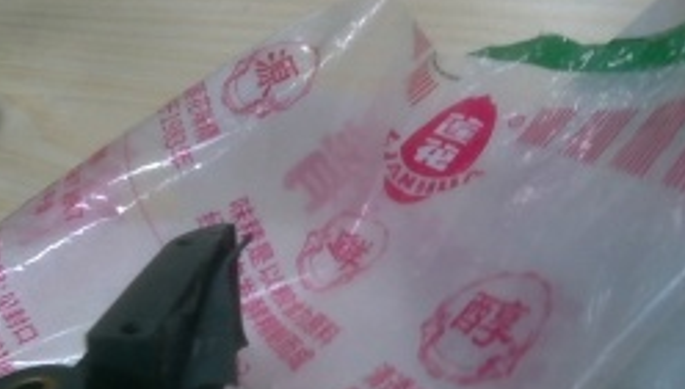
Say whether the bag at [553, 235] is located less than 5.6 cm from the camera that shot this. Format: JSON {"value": false}
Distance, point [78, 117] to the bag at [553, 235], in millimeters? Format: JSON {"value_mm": 188}
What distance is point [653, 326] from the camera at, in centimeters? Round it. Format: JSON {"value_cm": 7}
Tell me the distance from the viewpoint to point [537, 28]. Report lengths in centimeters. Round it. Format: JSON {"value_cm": 20}
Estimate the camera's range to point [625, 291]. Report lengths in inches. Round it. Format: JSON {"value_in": 3}
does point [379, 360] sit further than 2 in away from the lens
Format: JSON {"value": true}
